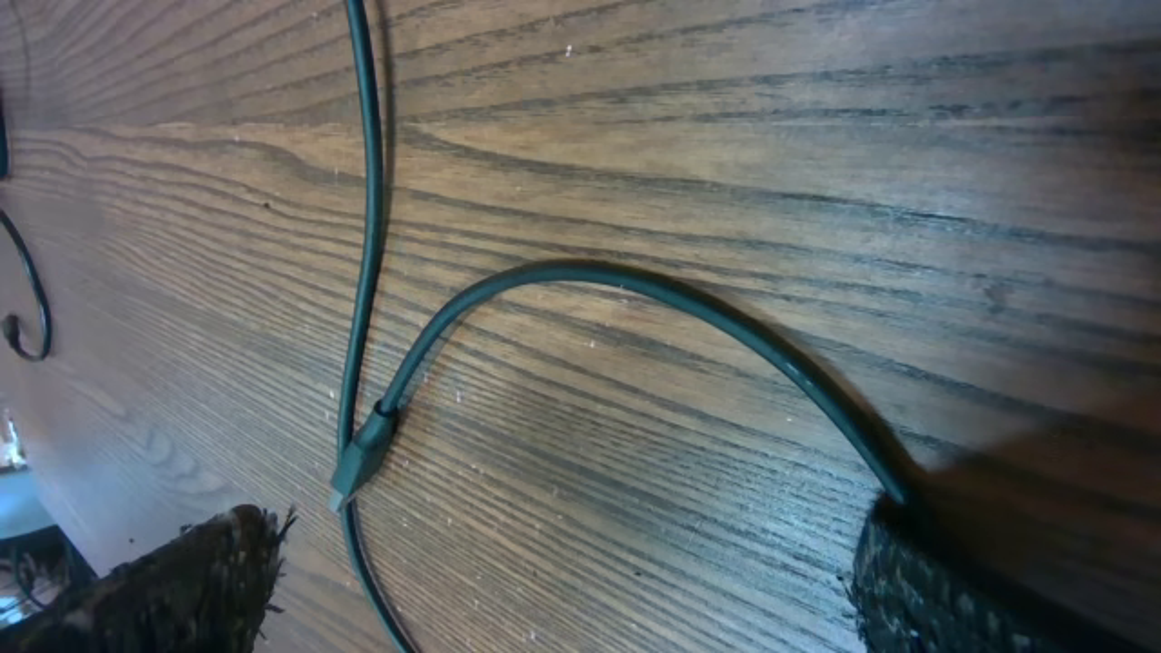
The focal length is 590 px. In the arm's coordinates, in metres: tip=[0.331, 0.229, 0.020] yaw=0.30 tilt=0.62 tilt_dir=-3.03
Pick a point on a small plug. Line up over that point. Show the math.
Small plug: pixel (365, 454)
Going straight down, the gripper lands at: (663, 458)
Gap right in the image ≈ -0.098 m
Gap up in the image ≈ -0.032 m
Image right, in the arm's axes = (cos(yaw), sin(yaw)) = (cos(0.30), sin(0.30)) = (0.955, 0.296)
Image up, in the arm's axes = (-sin(yaw), cos(yaw)) = (-0.296, 0.955)
Move = gap right × image right + gap up × image up = -0.098 × (0.955, 0.296) + (-0.032) × (-0.296, 0.955) = (-0.084, -0.060) m
Target = tip + move = (0.331, 0.229) + (-0.084, -0.060) = (0.247, 0.169) m
Distance to move = √((-0.084)² + (-0.060)²) = 0.103 m
Already lined up (within 0.02 m)? 0.103 ≥ 0.02, so no
